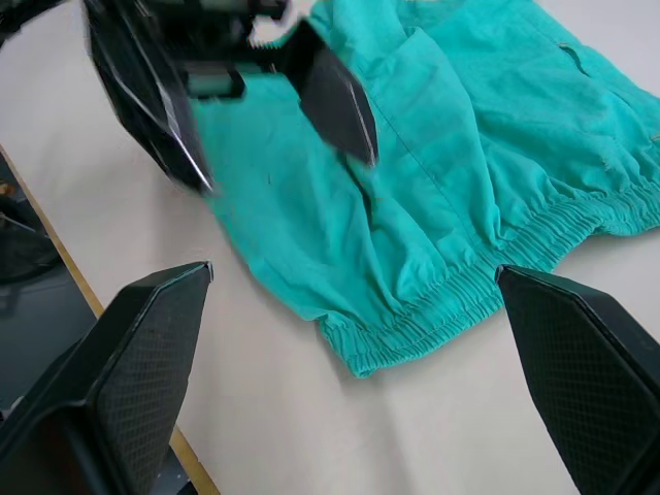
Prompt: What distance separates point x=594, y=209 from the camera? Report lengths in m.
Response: I'd say 0.203 meters.

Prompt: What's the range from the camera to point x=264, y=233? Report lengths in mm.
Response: Roughly 242 millimeters.

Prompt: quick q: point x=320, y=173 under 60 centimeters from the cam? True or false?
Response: True

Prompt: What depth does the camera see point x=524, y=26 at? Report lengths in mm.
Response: I'd say 319 millimeters.

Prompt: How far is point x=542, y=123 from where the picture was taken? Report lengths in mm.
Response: 240 millimeters or so.

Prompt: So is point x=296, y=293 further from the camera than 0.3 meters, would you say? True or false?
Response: False

